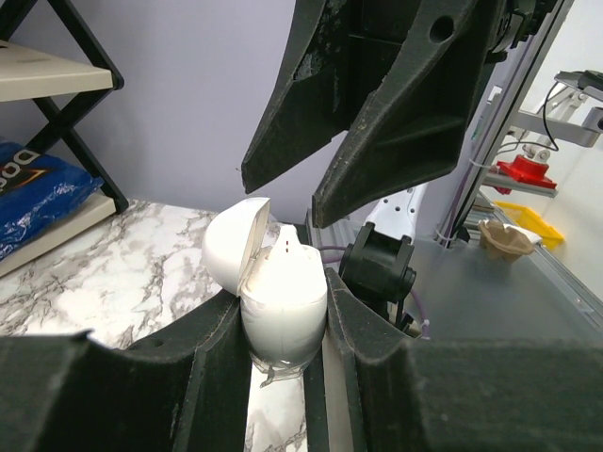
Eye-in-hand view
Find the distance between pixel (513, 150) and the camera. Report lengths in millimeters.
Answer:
1355mm
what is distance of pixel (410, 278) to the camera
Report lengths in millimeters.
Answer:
429mm
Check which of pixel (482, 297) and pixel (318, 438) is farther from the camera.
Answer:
pixel (482, 297)
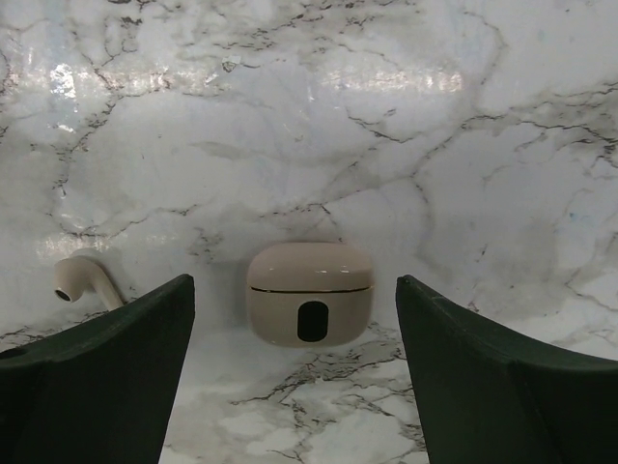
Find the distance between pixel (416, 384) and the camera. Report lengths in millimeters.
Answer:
123mm
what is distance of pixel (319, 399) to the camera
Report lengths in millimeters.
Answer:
191mm
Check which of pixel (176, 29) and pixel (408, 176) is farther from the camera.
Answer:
pixel (408, 176)
